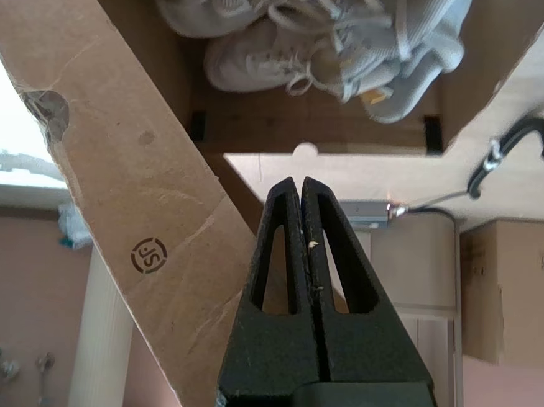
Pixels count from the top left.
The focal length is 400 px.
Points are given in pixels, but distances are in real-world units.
Measured point to point, point (417, 146) and point (103, 288) are 100 cm apart.
In the comparison between point (410, 127) and point (101, 281), the closer to the camera is point (410, 127).
Checking point (103, 288) against point (417, 146), the one with less depth is point (417, 146).
Straight-line distance, point (101, 281) to point (410, 127): 101 cm.
